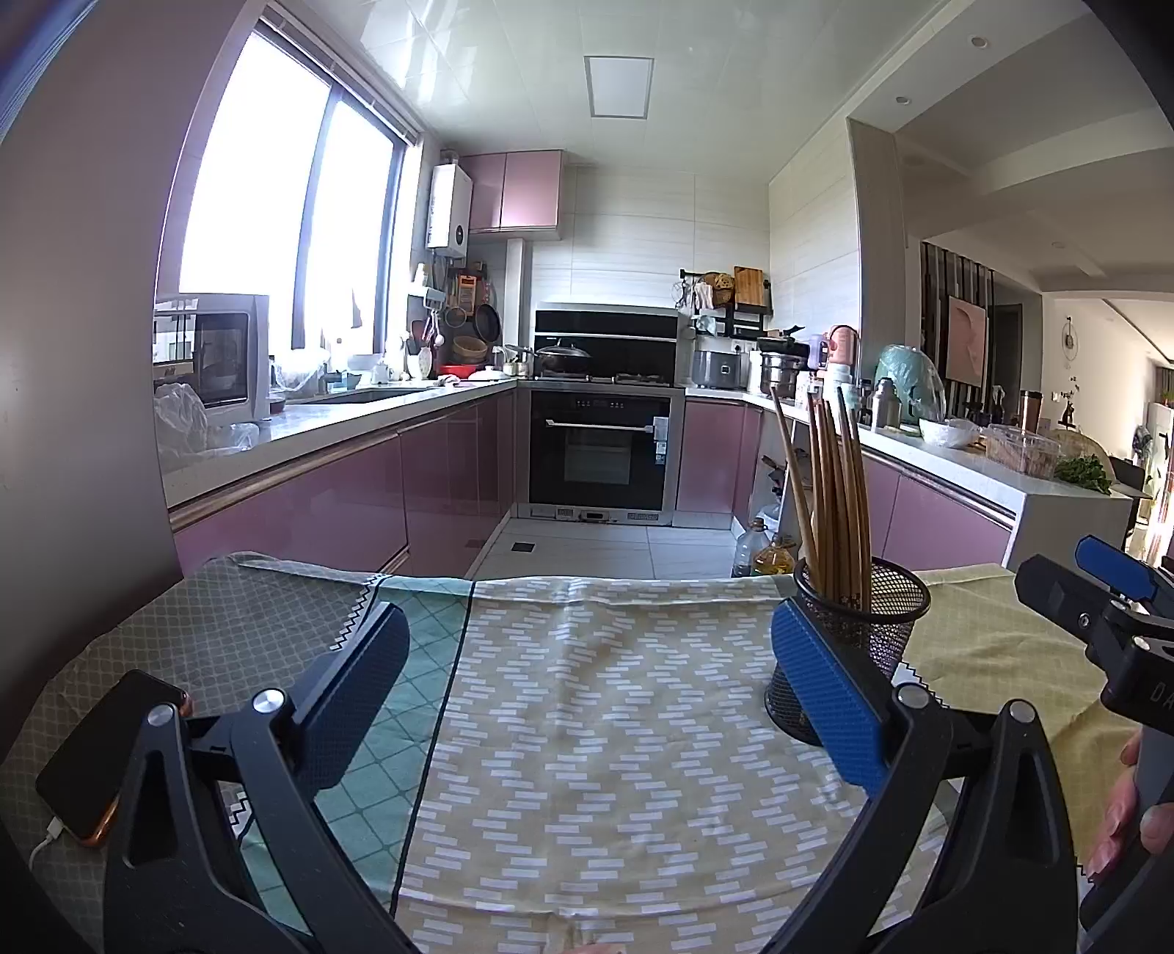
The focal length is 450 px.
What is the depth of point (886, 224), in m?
1.417
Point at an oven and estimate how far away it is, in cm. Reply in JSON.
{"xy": [602, 448], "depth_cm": 243.2}
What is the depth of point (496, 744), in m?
0.216
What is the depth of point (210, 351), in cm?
54.5
